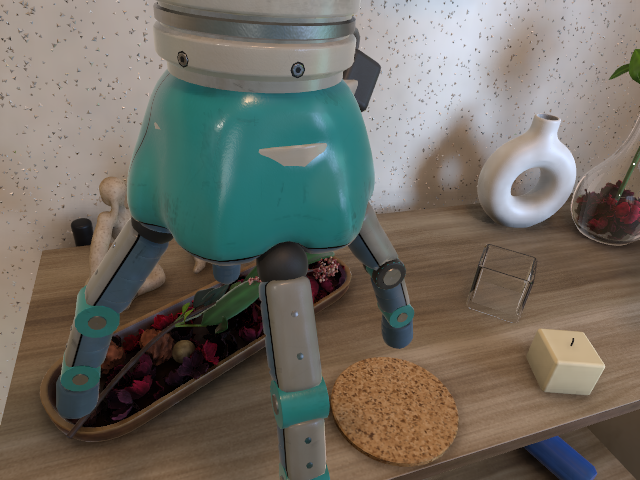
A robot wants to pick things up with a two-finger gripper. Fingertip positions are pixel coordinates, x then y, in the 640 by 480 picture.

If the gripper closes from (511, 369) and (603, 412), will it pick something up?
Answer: No

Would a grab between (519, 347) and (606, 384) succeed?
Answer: Yes

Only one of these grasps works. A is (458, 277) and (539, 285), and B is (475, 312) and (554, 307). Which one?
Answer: A

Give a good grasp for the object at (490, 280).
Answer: [[464, 274], [537, 298]]

